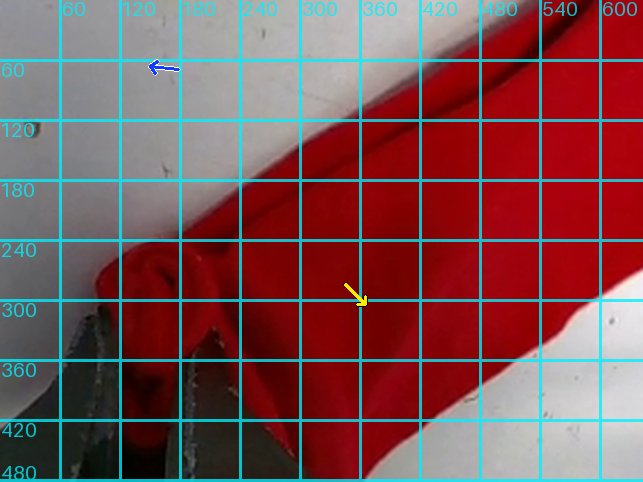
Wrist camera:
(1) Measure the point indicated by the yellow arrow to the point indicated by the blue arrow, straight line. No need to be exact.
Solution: Around 7 cm
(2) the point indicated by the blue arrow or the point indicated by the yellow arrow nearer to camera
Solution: The point indicated by the blue arrow
